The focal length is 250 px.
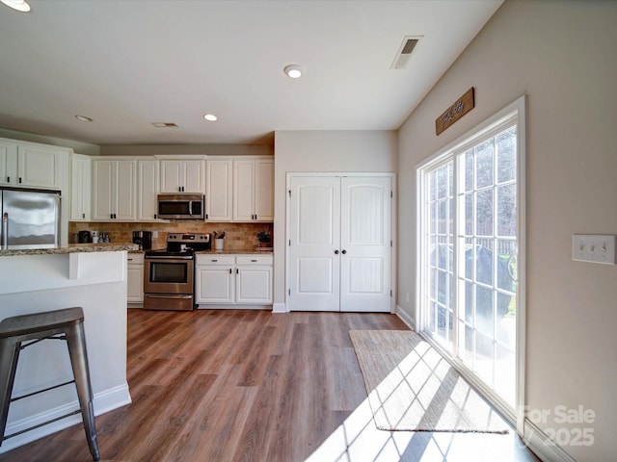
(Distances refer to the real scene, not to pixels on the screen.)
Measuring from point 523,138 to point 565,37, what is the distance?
1.47ft

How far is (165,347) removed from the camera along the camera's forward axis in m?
2.51

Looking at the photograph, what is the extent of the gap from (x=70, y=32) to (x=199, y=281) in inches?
115

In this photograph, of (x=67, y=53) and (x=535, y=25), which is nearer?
(x=535, y=25)

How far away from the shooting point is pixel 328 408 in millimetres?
1643

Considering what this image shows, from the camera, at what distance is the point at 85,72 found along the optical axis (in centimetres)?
225

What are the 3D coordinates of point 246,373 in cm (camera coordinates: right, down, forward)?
(-51, 118, 204)

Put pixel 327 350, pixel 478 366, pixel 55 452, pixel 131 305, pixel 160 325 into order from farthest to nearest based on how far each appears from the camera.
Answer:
pixel 131 305 → pixel 160 325 → pixel 327 350 → pixel 478 366 → pixel 55 452

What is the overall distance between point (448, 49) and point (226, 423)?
3065 millimetres

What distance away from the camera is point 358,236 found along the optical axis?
3.55m

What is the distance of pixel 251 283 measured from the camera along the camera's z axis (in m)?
3.67

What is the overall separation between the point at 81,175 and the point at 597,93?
557 cm

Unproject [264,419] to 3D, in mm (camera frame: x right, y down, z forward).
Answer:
(-274, 1176, 1549)

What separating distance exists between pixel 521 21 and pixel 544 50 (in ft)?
0.98

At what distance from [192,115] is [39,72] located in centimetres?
132

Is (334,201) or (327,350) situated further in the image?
(334,201)

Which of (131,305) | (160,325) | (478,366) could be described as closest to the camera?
(478,366)

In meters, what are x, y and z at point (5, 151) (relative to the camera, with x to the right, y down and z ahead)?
(-4.09, -1.07, 3.35)

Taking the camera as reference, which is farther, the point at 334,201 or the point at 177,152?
the point at 177,152

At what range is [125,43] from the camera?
1889mm

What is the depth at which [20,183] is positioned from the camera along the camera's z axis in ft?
11.2

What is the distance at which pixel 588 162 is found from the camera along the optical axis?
3.50 feet

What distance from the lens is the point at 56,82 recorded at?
240 cm
